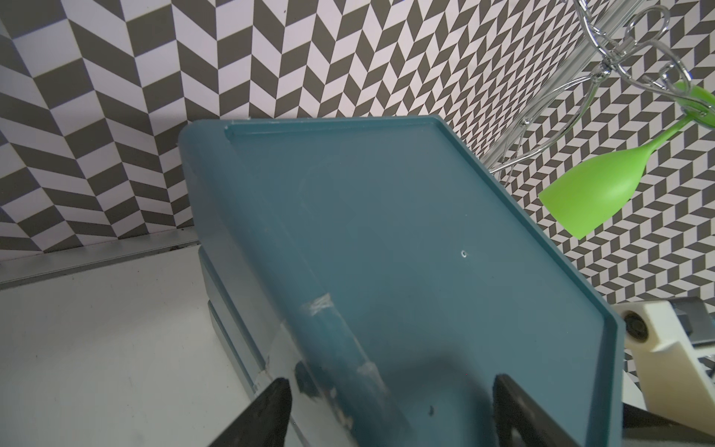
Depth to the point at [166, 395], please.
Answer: 22 cm
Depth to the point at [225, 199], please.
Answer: 9 cm
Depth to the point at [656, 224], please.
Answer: 53 cm
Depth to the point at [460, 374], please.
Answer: 10 cm
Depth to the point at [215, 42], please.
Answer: 20 cm
